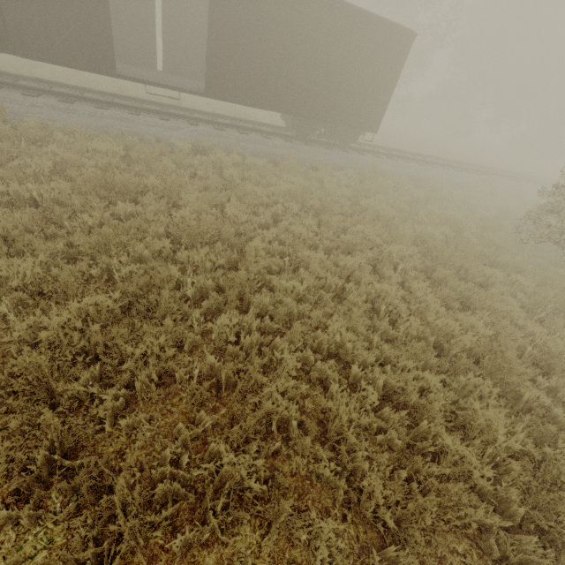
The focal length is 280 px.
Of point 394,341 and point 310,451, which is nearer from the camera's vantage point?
point 310,451

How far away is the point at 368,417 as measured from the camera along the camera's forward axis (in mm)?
3576

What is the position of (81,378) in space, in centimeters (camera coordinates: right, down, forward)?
(-218, 104, 307)

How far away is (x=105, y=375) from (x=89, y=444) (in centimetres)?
79

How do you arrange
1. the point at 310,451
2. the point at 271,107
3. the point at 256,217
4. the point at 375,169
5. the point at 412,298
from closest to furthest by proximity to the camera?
the point at 310,451, the point at 412,298, the point at 256,217, the point at 271,107, the point at 375,169

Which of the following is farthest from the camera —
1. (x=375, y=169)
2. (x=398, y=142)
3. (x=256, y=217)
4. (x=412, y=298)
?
(x=398, y=142)

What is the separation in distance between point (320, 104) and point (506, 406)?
39.2 feet

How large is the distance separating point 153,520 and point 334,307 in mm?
3984

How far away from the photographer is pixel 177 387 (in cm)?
361

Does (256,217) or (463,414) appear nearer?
(463,414)

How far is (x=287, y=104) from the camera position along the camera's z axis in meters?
11.3

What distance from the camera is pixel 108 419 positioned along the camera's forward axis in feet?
9.85

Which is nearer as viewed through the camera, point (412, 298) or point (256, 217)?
point (412, 298)

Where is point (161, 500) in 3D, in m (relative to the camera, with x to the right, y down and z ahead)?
(-1.12, 2.02, 2.62)

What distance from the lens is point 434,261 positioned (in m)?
7.47

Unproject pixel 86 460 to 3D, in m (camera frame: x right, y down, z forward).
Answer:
(-1.72, 1.56, 2.48)

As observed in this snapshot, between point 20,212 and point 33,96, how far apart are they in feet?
22.8

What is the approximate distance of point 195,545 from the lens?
2.53 meters

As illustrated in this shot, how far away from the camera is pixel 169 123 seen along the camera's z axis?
10.7 metres

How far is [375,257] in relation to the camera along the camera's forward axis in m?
7.18

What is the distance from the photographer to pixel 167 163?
8.05 meters

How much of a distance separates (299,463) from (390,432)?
1275mm
